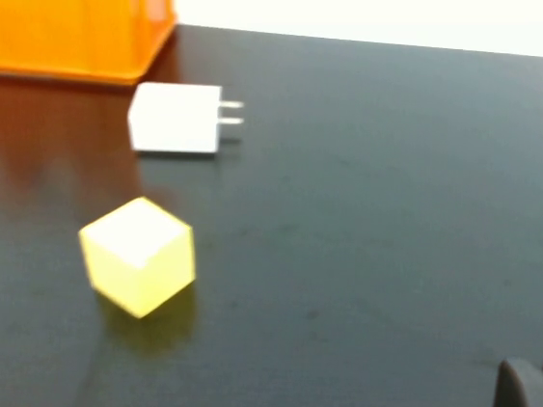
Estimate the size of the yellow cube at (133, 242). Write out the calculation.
True size ≈ 4.9 cm
Edge pixels: (115, 210), (165, 299)
Size in pixels = √((165 - 115)² + (299 - 210)²) = 102 px
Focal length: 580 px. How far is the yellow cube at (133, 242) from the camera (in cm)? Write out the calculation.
Distance from the camera = focal length · true size / size in pixels = 580 · 4.9 / 102 = 27.9 cm
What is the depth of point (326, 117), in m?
0.440
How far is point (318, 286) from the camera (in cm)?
30.6
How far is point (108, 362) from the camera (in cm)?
26.1
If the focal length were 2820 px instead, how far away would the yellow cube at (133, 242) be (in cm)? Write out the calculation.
Distance from the camera = focal length · true size / size in pixels = 2820 · 4.9 / 102 = 135.5 cm
